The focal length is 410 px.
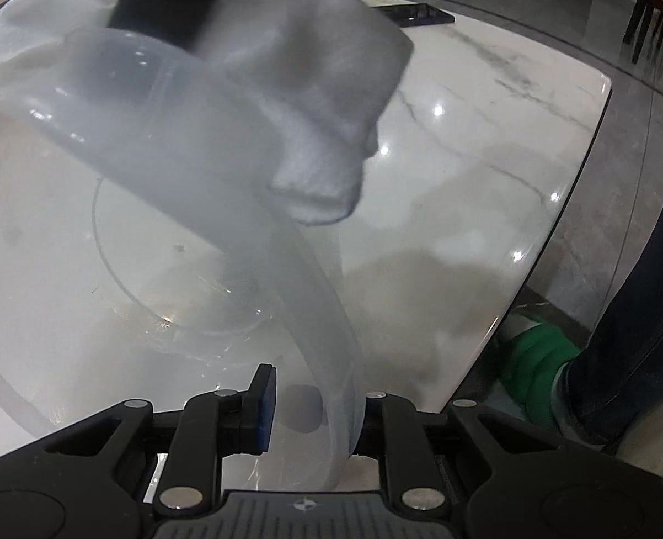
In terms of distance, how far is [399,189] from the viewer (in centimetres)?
27.6

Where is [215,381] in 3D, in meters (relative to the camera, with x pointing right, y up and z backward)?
(-0.057, -0.055, -0.192)

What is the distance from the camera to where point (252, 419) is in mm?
99

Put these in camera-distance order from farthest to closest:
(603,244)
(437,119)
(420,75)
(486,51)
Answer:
(603,244)
(486,51)
(420,75)
(437,119)

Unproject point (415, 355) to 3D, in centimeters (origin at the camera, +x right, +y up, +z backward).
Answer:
(4.3, -4.3, -20.2)

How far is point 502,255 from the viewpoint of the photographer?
241 mm

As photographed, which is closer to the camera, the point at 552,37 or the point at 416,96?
the point at 416,96

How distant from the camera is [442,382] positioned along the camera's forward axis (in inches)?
7.59

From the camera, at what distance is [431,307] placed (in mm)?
219

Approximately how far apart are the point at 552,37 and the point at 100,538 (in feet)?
7.50

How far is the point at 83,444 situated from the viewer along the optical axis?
0.07 metres

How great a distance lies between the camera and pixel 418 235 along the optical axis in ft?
0.82

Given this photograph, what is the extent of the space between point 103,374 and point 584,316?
2.619 ft

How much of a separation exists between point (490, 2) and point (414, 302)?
96.95 inches

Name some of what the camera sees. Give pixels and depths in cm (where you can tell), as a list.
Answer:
- white cloth [322, 95]
- marble table [488, 145]: 31.1 cm
- dark phone [416, 15]: 48.8 cm

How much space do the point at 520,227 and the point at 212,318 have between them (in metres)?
0.20

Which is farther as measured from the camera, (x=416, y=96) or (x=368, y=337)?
(x=416, y=96)

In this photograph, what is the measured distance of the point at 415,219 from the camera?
0.847ft
